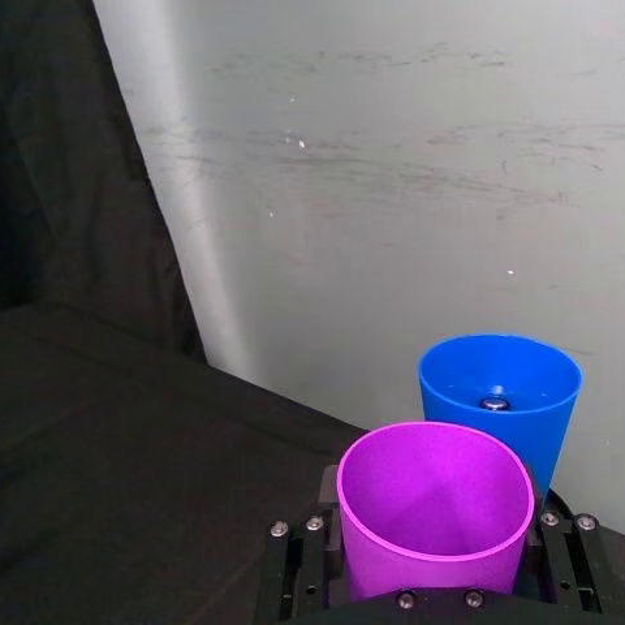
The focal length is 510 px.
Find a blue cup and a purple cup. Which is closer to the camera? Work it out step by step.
Blue cup: at (509, 387), depth ≈ 23.1 cm
Purple cup: at (436, 495), depth ≈ 14.5 cm
Comparison: 14.5 < 23.1
Closer to the camera: purple cup
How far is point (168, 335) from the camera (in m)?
0.902
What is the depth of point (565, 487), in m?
0.738
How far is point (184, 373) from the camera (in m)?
0.543
